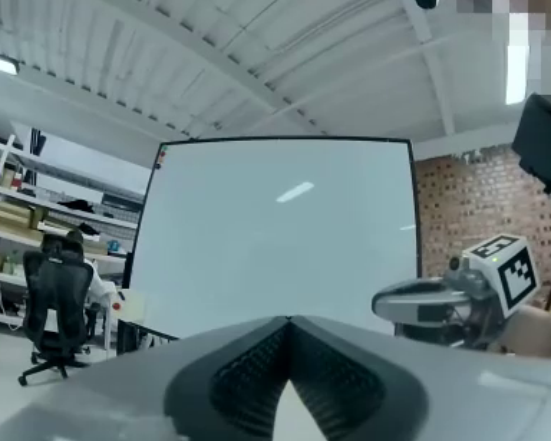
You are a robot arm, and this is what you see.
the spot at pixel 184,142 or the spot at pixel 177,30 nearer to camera It looks like the spot at pixel 184,142 is nearer.
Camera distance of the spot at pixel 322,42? That's 1353 mm.
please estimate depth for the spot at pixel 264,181 Around 832 mm.
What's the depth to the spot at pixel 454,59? Maybe 1181 mm.
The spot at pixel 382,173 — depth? I'd say 746 mm.
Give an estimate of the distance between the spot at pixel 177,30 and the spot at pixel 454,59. The distance is about 2215 mm.
